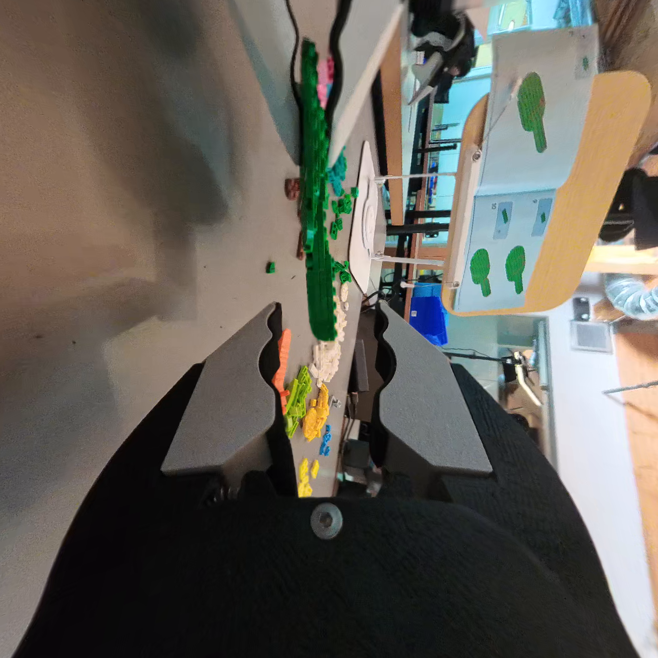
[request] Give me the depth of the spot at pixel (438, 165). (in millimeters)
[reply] 4293 millimeters
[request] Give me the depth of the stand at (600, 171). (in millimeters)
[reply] 401 millimeters
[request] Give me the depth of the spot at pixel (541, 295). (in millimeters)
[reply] 503 millimeters
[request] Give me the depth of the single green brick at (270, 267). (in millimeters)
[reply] 206 millimeters
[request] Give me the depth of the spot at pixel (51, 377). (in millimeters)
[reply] 90 millimeters
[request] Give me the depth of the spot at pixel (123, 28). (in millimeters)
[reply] 100 millimeters
